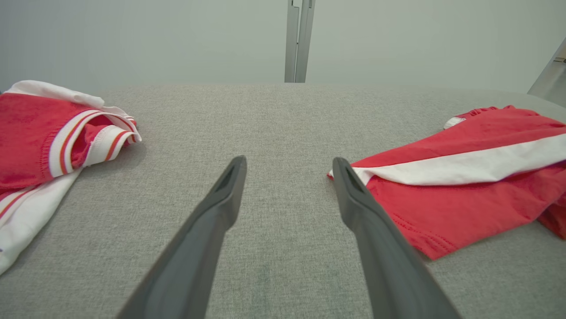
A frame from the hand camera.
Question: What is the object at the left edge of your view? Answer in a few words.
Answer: A red and white piece of fabric.

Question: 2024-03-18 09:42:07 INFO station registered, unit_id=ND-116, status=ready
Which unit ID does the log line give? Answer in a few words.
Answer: ND-116

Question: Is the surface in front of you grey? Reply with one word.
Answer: Yes

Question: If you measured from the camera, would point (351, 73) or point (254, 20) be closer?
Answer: point (254, 20)

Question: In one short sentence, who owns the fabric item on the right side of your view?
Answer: I can't tell who owns it from the photo.

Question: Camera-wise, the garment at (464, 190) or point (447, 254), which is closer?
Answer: point (447, 254)

